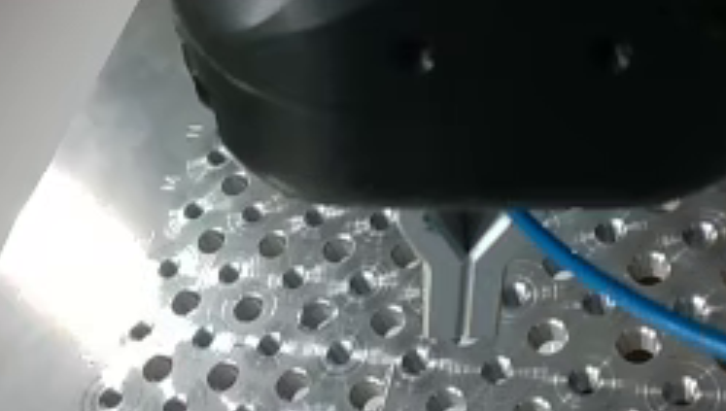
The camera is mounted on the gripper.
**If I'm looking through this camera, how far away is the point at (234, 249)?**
approximately 24.4 centimeters

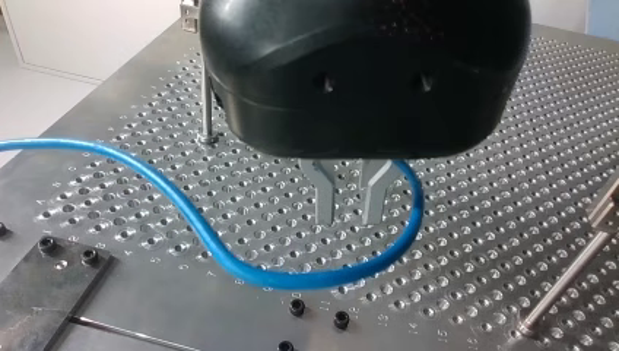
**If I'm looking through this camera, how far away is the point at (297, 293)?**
approximately 30.4 centimeters

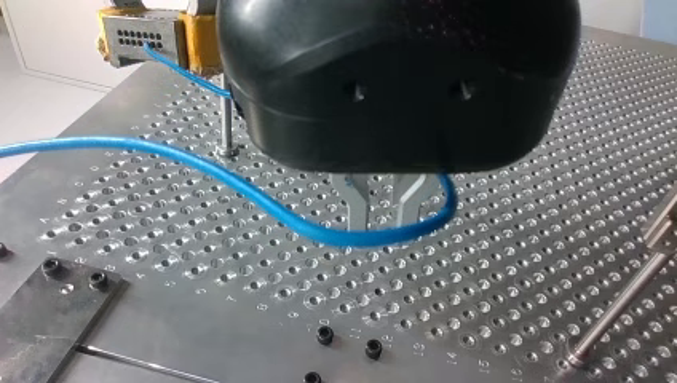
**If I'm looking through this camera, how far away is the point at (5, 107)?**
approximately 151.7 centimeters

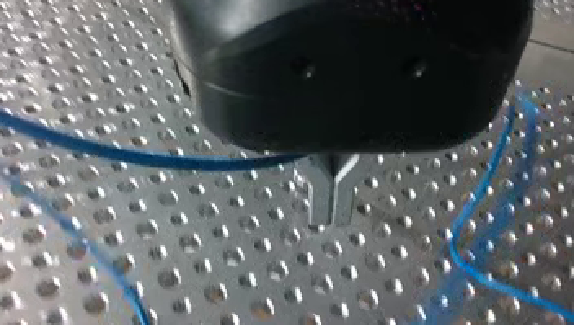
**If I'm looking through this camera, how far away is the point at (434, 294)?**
approximately 21.0 centimeters

